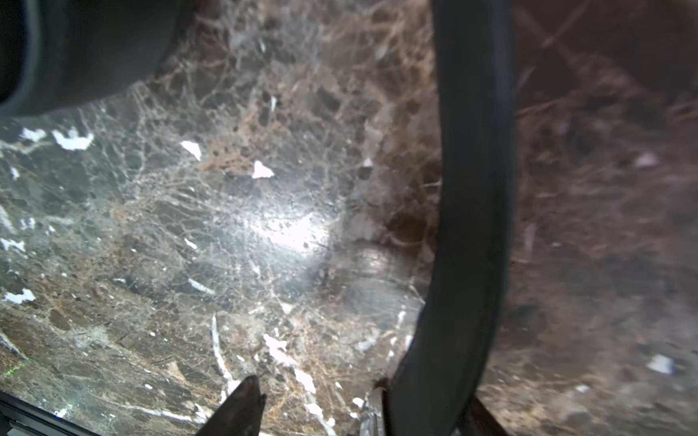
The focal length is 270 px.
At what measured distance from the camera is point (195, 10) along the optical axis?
8.7cm

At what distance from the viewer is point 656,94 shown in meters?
0.069

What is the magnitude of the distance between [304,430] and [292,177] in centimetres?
14.1

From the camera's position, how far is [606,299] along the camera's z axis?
8.8 centimetres

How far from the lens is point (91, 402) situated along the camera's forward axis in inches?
7.92

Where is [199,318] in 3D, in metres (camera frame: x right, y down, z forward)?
(-0.078, 0.049, 0.138)

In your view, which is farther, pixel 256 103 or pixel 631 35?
pixel 256 103

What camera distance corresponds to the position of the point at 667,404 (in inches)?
3.73

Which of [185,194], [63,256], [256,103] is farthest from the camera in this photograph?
[63,256]

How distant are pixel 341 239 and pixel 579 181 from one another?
7.5cm

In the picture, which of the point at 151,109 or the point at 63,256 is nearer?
the point at 151,109

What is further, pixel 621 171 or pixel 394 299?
pixel 394 299

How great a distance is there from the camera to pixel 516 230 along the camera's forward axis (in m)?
0.087

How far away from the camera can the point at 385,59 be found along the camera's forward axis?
80 millimetres

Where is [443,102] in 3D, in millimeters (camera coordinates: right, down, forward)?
(27, -31, 80)

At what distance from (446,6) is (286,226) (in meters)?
0.081

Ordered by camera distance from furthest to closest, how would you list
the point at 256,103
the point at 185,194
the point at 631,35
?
1. the point at 185,194
2. the point at 256,103
3. the point at 631,35

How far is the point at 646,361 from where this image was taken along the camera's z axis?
0.091 meters

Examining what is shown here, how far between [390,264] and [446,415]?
0.048 meters

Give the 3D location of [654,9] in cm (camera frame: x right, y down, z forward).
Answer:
(6.9, -4.4, 6.4)

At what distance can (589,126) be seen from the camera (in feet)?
0.242

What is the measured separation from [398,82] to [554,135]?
45 mm

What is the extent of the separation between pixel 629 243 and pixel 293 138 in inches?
4.28
